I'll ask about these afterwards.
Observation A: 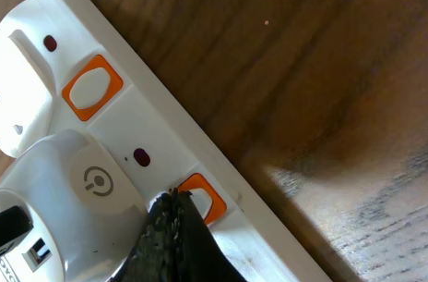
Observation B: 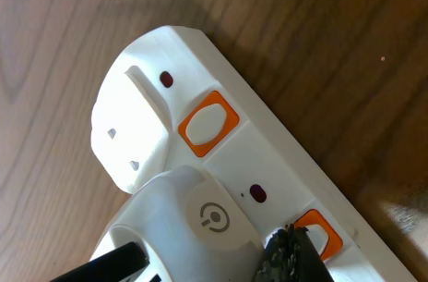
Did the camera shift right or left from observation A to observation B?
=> Left
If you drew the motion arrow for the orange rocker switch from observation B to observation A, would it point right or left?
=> Left
